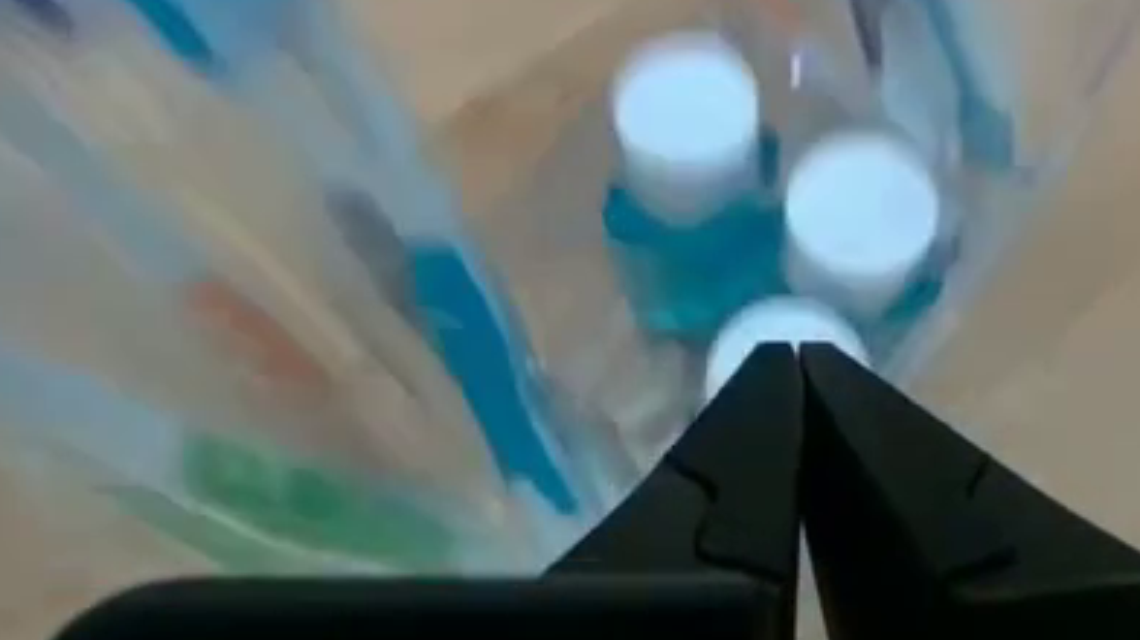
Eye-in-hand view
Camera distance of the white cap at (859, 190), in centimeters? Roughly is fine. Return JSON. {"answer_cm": 13}
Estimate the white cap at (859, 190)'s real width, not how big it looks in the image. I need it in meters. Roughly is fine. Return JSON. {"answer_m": 0.02}
